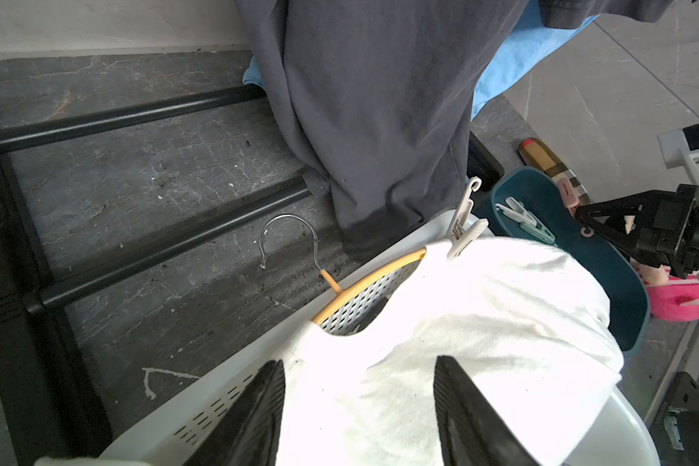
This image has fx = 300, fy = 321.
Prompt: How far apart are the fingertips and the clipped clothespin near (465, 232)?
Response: ~0.182 metres.

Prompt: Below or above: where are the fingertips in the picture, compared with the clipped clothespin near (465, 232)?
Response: Below.

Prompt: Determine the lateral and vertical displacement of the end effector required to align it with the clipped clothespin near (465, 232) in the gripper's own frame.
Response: 0.089 metres right / 0.041 metres down.

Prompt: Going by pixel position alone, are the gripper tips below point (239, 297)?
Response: Yes.

